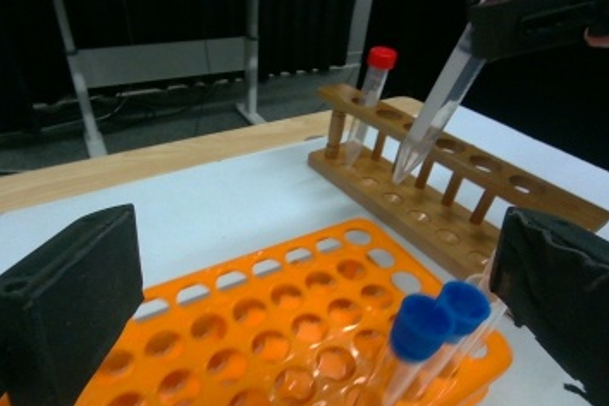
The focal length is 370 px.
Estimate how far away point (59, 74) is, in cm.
180.9
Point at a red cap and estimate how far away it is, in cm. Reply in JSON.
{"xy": [382, 55], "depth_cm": 29.5}
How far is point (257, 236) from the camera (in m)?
0.309
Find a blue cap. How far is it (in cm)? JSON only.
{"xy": [424, 326], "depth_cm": 10.9}
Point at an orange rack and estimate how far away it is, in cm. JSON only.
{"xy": [257, 336], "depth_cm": 18.1}
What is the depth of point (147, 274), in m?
0.269
